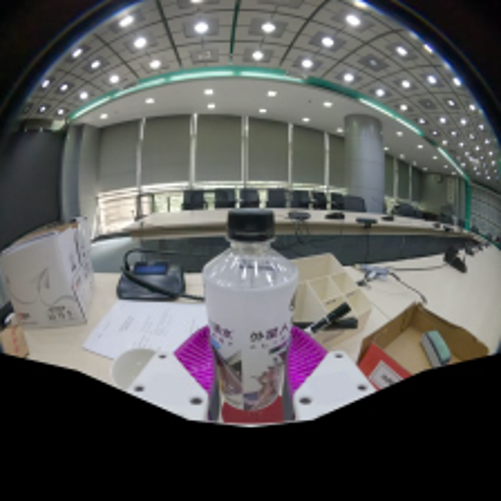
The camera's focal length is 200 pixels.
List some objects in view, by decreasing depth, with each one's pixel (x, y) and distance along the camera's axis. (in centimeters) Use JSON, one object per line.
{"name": "black office chair", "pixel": [336, 200], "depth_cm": 568.2}
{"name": "black office chair", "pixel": [318, 200], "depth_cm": 550.3}
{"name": "black office chair", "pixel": [300, 197], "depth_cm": 524.5}
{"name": "black office chair", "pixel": [278, 195], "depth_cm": 494.2}
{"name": "black office chair", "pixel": [249, 197], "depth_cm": 486.5}
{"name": "black office chair", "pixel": [224, 197], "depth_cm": 448.5}
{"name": "black office chair", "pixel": [193, 200], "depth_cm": 421.1}
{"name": "black office chair", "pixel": [352, 204], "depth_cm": 307.6}
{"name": "beige compartment organizer", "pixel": [323, 285], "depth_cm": 38.4}
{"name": "white paper sheet", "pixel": [128, 325], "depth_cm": 34.0}

